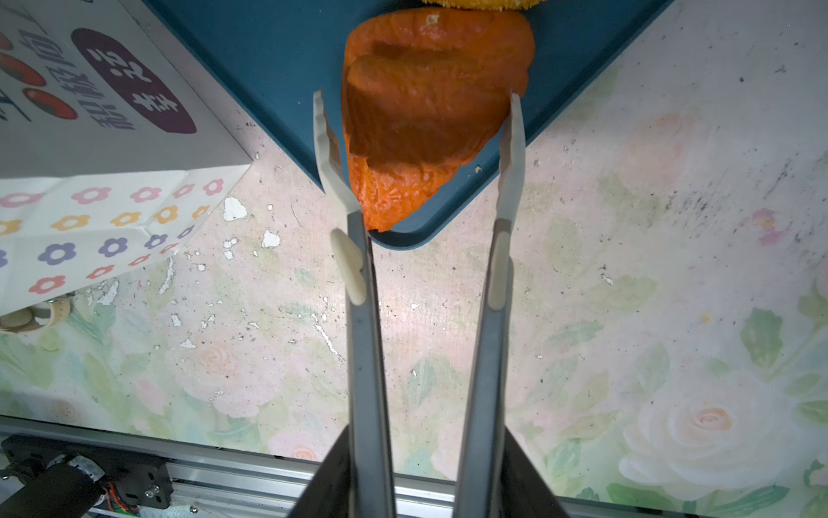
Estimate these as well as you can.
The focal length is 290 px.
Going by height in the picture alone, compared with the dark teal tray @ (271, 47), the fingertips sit lower.
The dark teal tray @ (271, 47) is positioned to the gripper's left.
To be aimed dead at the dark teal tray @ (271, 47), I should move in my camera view up.
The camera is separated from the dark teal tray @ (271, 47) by 192 mm.
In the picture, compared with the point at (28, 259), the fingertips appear lower.
